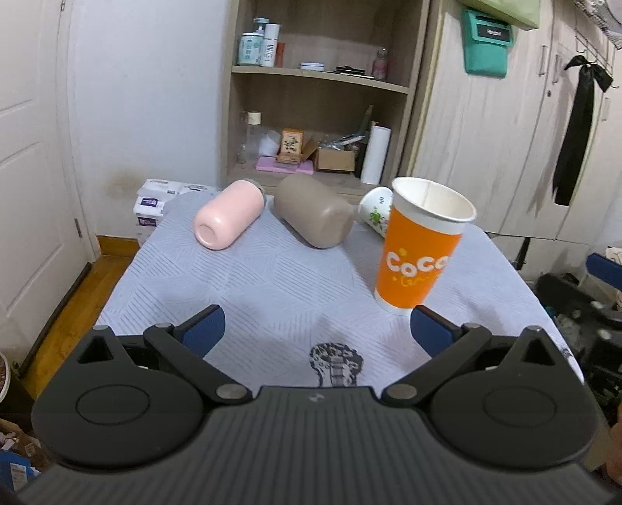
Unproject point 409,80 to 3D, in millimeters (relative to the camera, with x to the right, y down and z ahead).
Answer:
(244, -409, 629)

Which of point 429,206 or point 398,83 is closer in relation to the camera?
point 429,206

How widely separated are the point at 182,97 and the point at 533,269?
151.6 centimetres

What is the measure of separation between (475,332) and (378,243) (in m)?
0.327

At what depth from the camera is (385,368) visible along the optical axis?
0.235 metres

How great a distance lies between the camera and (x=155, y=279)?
11.21 inches

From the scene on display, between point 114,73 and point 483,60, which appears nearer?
point 483,60

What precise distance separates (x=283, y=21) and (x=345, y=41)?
20.9 centimetres

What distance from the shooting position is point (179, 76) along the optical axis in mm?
833

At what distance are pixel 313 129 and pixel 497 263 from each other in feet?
2.399

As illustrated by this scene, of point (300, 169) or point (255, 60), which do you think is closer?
point (255, 60)

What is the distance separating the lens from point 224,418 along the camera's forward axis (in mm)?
46

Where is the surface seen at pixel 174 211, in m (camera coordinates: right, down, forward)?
(-0.216, -0.045, 0.409)

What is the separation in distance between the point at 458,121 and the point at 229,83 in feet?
1.881

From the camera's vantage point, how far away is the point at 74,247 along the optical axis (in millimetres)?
1014

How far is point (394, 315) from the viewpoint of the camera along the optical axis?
295 mm

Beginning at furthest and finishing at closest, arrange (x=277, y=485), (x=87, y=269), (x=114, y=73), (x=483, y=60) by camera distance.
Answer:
(x=87, y=269)
(x=114, y=73)
(x=483, y=60)
(x=277, y=485)

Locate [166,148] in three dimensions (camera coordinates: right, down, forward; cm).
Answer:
(-57.5, -35.9, 98.1)

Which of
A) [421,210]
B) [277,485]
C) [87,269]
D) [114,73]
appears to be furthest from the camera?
[87,269]

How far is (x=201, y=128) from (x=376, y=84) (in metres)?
0.653

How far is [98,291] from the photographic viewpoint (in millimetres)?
1040

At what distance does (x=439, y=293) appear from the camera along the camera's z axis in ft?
1.089

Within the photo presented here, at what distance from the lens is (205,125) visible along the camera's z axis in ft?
3.102
